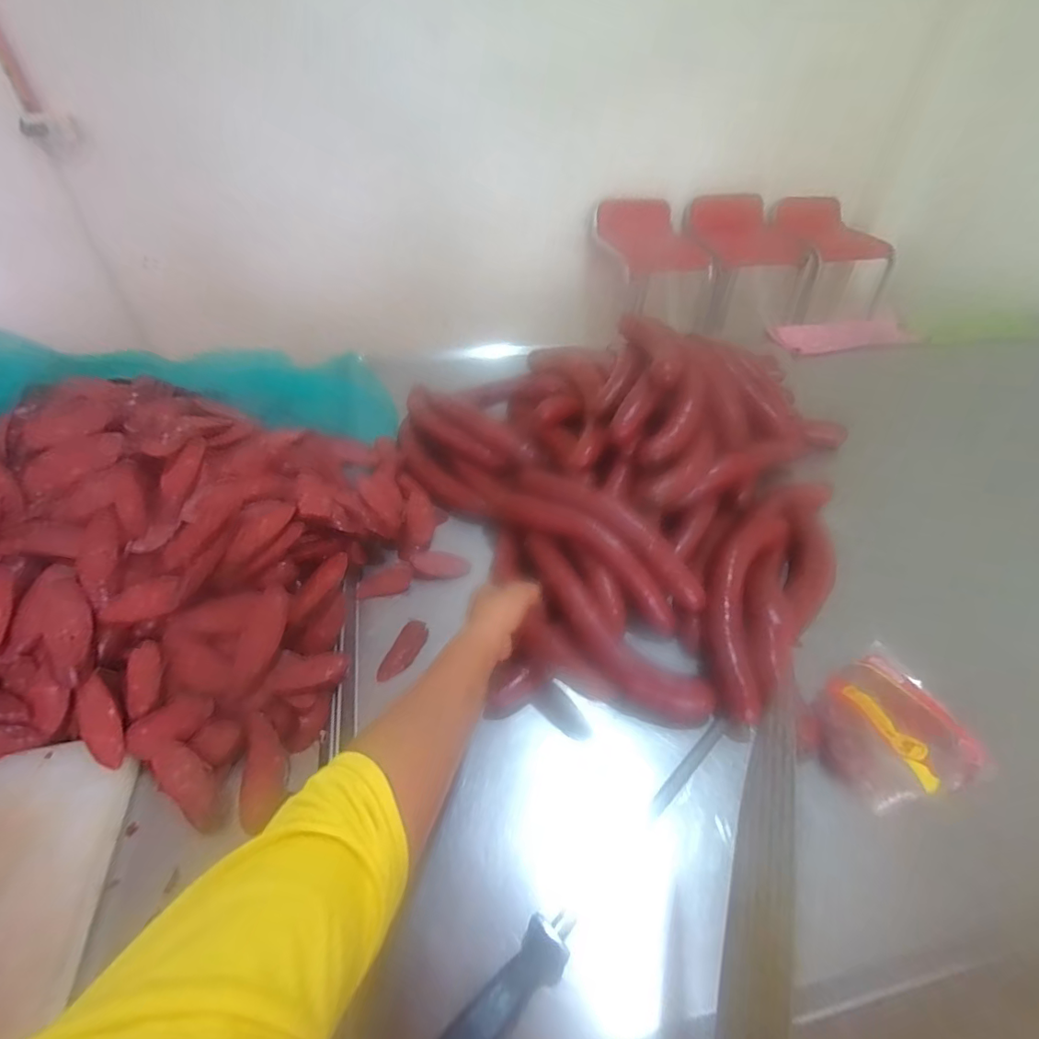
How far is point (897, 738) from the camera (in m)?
0.476
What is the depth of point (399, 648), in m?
0.570
